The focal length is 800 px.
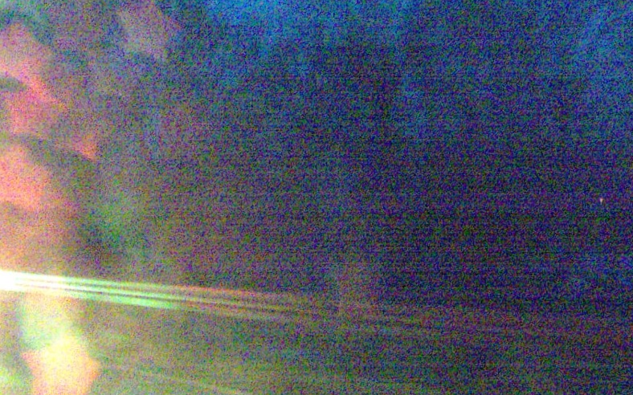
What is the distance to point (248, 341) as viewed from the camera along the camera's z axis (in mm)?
17257

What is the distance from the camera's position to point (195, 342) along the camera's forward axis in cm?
1688

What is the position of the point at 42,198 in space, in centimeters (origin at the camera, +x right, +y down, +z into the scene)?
(-2192, 12, 6691)

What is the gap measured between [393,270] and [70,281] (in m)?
44.4

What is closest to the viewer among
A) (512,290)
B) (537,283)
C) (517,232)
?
(512,290)

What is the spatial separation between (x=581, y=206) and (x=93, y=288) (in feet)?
157

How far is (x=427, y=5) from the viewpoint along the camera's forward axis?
1662 mm

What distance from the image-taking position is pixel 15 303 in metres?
7.54

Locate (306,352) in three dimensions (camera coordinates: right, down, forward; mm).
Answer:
(-376, 6767, 35982)

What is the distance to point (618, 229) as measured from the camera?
151ft

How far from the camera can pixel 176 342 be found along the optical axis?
55.2 ft

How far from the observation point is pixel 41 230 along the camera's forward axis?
62.1m

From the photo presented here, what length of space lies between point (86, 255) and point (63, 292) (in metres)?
52.2

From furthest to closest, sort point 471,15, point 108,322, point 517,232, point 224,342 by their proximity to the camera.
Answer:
point 517,232, point 224,342, point 108,322, point 471,15

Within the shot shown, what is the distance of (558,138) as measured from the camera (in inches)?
2015

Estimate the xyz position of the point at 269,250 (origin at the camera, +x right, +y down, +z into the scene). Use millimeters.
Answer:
(-2409, 2768, 43239)

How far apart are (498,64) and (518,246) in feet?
26.9

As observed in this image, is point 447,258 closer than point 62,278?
No

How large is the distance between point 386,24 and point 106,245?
5868 cm

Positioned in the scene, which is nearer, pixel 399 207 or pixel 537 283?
pixel 537 283

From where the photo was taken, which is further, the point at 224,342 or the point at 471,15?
the point at 224,342

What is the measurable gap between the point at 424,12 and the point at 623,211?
159ft

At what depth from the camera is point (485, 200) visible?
1449 inches
